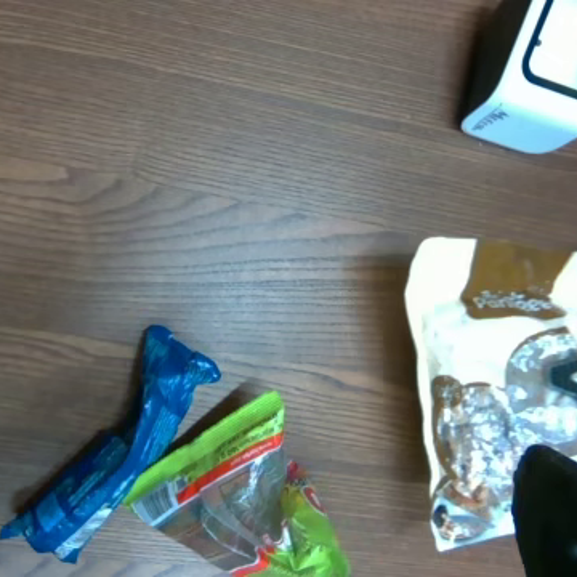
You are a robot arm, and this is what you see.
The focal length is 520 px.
To reach the blue packet, the hand has to go left.
The in-plane displacement between the gripper axis and the snack bag @ [223, 496] amounts to 0.6 cm left and 20.2 cm down.
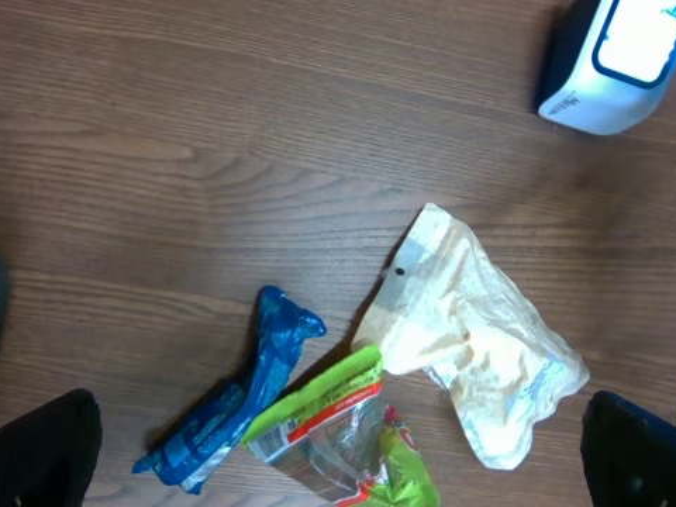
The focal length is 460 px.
To reach the blue packet @ [183, 462], the hand has to go left.
The in-plane displacement between the gripper axis and the green packet @ [330, 435] amounts to 0.3 cm left and 20.1 cm down.
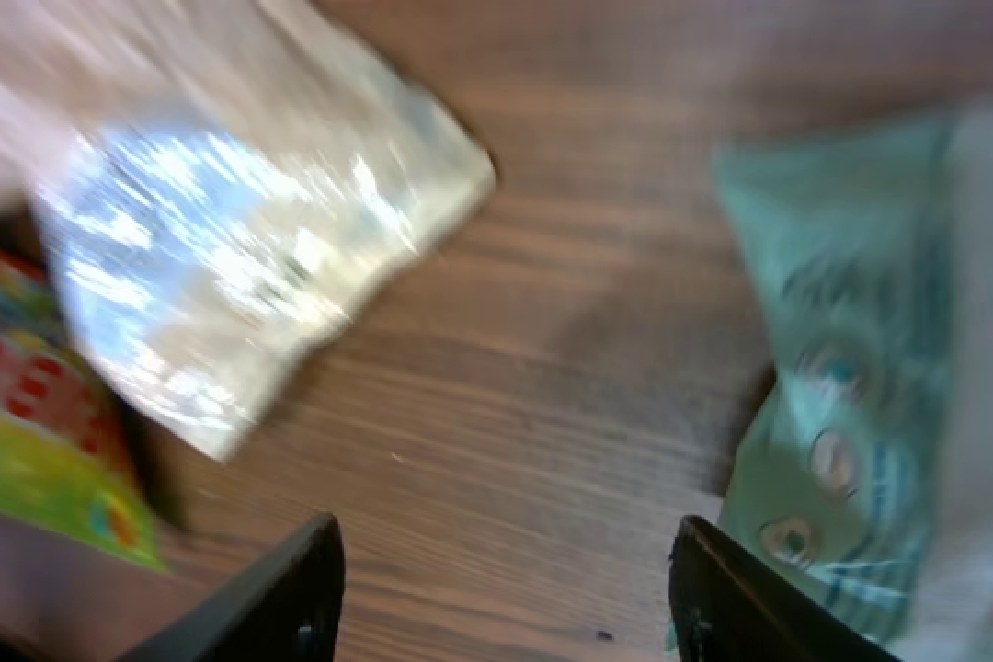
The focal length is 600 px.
To reach the snack bag @ [24, 453], the hand has to go left.
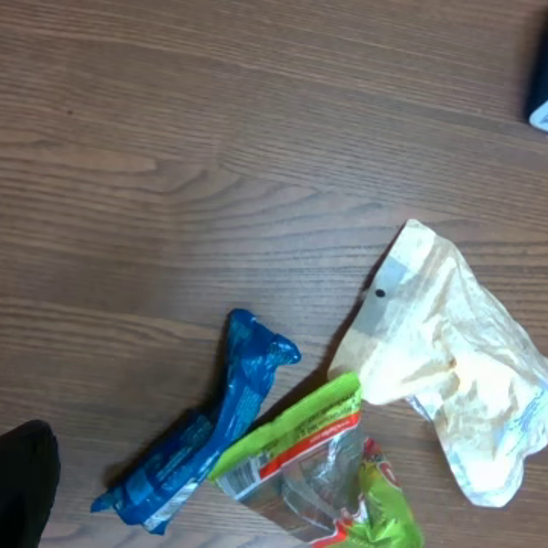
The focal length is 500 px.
To reach the blue packet @ [148, 495], the hand has to go left.
